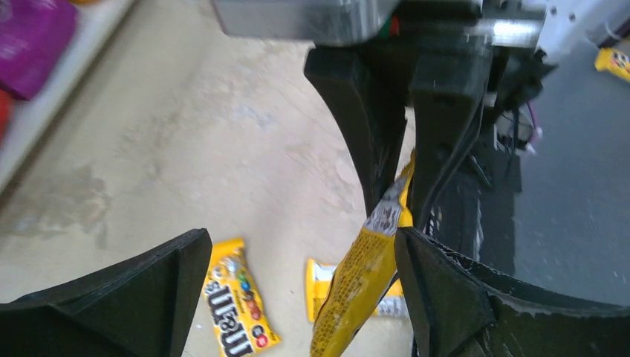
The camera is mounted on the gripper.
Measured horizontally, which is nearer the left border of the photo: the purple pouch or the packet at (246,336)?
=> the purple pouch
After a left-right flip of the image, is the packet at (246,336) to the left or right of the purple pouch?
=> left
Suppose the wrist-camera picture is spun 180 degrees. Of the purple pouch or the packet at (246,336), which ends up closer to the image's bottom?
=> the purple pouch
